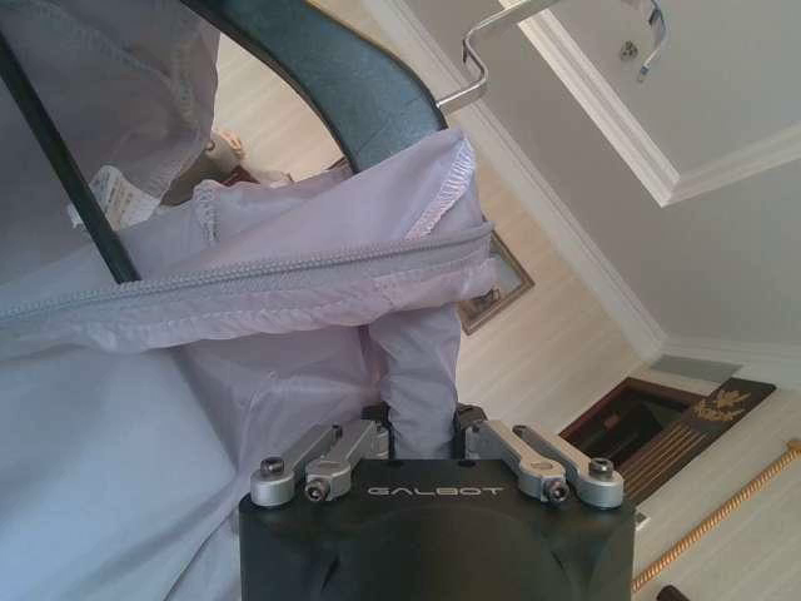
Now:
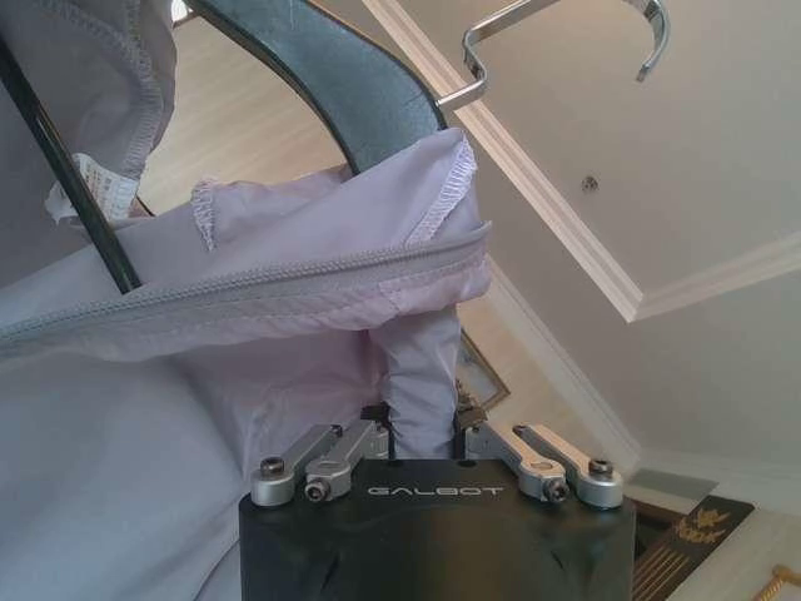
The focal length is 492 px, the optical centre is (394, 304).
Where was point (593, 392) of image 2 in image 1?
[619, 281]
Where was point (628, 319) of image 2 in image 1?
[661, 203]
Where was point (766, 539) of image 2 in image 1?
[784, 415]
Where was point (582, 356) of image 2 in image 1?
[610, 244]
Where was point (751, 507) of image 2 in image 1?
[772, 387]
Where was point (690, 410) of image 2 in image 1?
[719, 295]
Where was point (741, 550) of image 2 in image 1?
[758, 426]
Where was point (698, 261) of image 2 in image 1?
[745, 134]
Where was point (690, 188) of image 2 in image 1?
[745, 47]
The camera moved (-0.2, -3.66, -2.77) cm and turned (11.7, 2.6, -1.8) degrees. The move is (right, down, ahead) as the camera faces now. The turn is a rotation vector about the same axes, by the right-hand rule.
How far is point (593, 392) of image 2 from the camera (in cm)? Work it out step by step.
Match in image 1: (619, 281)
Lens distortion: small
Without the rotation = (619, 281) rotated by (-11.7, -2.6, 1.8) degrees = (594, 388)
Shift in y = 388 − 392 = -4 px, too small to triangulate
Estimated depth ≈ 361.7 cm
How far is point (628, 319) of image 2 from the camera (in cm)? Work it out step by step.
Match in image 1: (661, 203)
Lens distortion: small
Without the rotation = (661, 203) rotated by (-11.7, -2.6, 1.8) degrees = (629, 314)
Shift in y = 314 − 319 = -5 px, too small to triangulate
Estimated depth ≈ 274.1 cm
